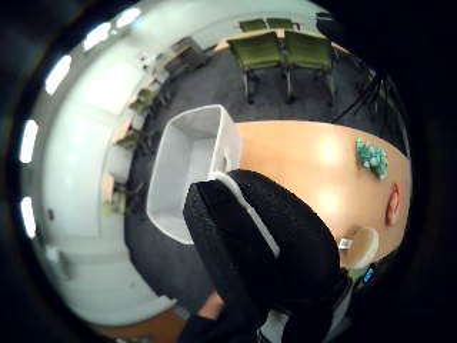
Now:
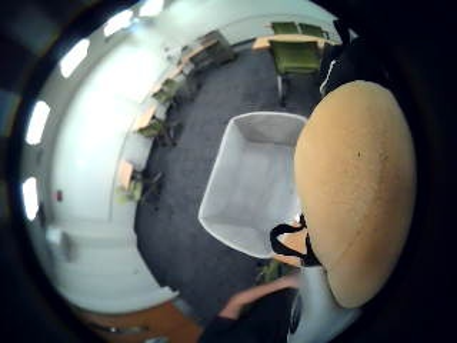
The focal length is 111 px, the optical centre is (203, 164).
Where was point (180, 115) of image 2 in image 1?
[157, 123]
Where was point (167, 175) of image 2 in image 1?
[149, 183]
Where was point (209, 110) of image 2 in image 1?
hidden
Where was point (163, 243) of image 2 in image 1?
[153, 252]
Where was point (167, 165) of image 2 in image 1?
[148, 173]
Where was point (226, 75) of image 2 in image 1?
[198, 80]
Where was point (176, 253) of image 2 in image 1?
[166, 260]
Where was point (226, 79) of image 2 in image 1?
[198, 84]
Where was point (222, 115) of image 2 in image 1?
hidden
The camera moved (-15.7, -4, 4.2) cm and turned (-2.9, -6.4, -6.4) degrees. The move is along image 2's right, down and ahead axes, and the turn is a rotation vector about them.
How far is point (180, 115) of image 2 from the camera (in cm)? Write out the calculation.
Same point in image 1: (157, 123)
Lens distortion: small
Without the rotation = (157, 123) rotated by (2.9, 6.4, 6.4) degrees = (175, 114)
Shift in x = 175 − 180 = -5 px, too small to triangulate
Estimated depth ≈ 236.8 cm
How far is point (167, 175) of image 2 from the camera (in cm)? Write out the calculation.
Same point in image 1: (149, 183)
Lens distortion: small
Without the rotation = (149, 183) rotated by (2.9, 6.4, 6.4) degrees = (162, 171)
Shift in x = 162 − 167 = -5 px, too small to triangulate
Estimated depth ≈ 199.1 cm
